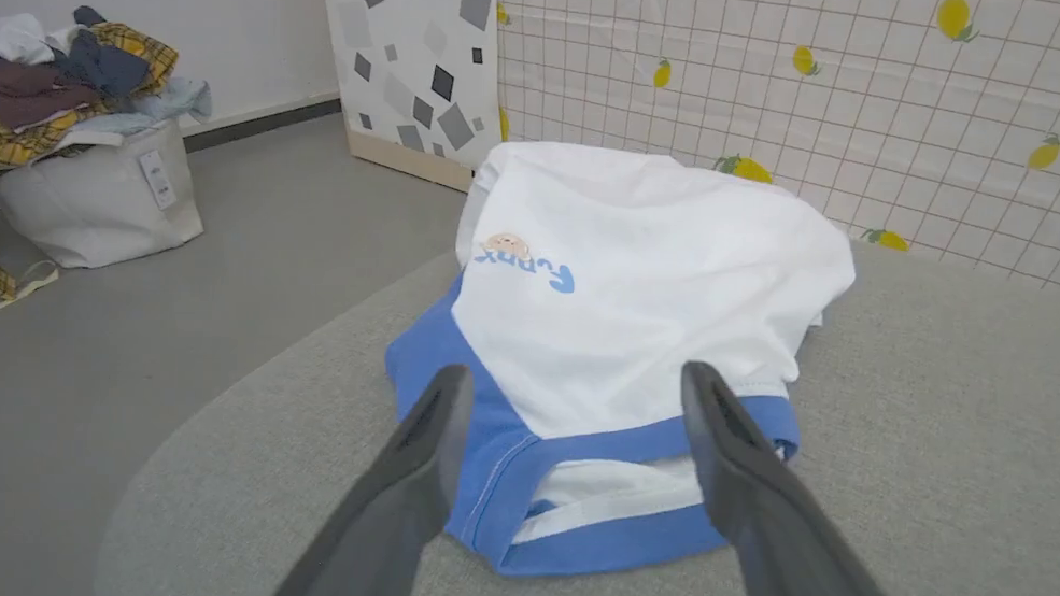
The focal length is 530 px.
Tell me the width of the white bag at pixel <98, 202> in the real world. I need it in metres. 0.232 m
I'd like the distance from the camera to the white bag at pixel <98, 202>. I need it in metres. 1.011 m
